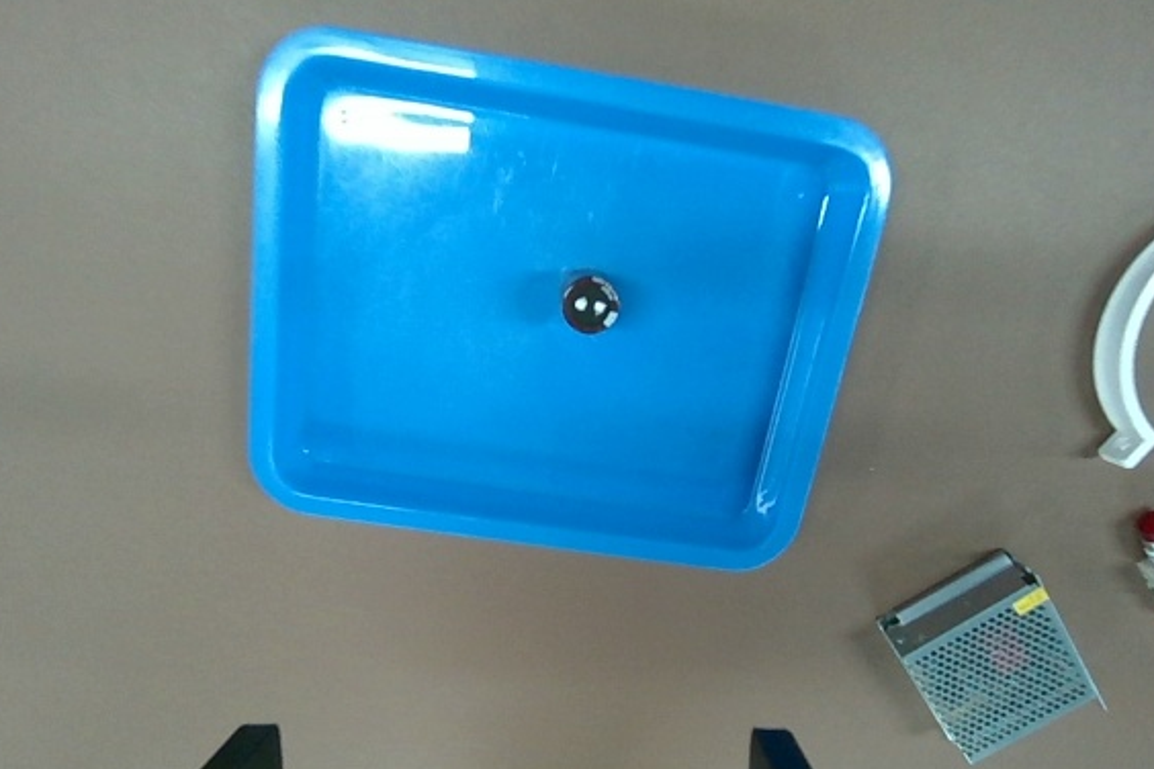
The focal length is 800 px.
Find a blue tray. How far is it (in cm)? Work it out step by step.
Pixel: (442, 187)
Endpoints: (254, 260), (845, 357)
Size in pixels = √((845 − 254)² + (357 − 260)²) = 599 px
Physical size ≈ 33.6 cm
Distance = focal length × physical size ÷ size in pixels = 800 × 33.6 ÷ 599 = 44.9 cm
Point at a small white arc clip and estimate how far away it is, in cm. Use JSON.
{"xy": [1134, 440], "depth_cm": 48.7}
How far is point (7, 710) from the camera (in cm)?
55.5
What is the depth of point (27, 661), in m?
0.542
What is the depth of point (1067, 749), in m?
0.598
